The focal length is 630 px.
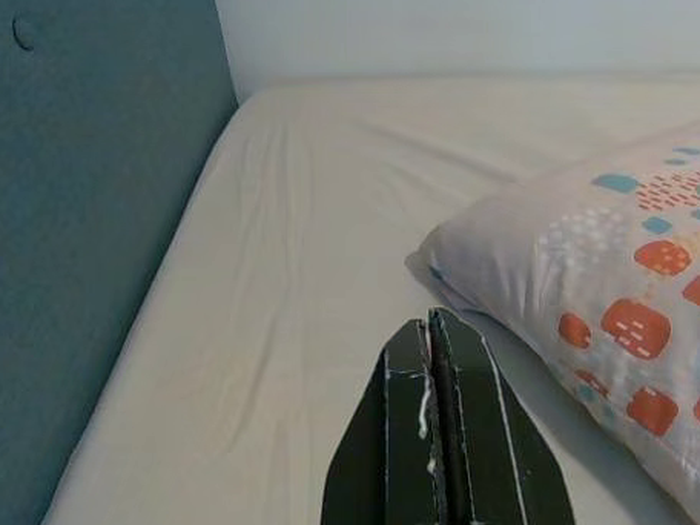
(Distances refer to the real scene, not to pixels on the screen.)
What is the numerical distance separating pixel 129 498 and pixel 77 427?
0.086 metres

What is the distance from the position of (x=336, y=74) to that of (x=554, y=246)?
55.7cm

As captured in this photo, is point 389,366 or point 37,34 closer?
point 389,366

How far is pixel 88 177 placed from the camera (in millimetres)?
524

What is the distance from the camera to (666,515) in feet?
1.351

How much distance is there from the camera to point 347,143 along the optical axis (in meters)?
0.810

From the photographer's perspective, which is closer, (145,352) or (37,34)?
(37,34)

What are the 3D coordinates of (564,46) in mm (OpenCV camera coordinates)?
(315, -318, 900)

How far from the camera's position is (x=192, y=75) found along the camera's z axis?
0.776 meters

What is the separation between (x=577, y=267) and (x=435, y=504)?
0.427m

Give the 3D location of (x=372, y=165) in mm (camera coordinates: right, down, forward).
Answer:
(27, -121, 774)

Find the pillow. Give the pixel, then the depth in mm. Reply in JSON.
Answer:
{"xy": [685, 326], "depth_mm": 396}

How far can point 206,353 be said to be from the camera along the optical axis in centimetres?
54.9

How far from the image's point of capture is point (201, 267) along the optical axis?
63.7 centimetres

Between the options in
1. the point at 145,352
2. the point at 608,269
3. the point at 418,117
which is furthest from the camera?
the point at 418,117

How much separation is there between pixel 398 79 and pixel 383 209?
12.38 inches

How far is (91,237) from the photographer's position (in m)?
0.529

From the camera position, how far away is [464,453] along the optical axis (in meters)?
0.074
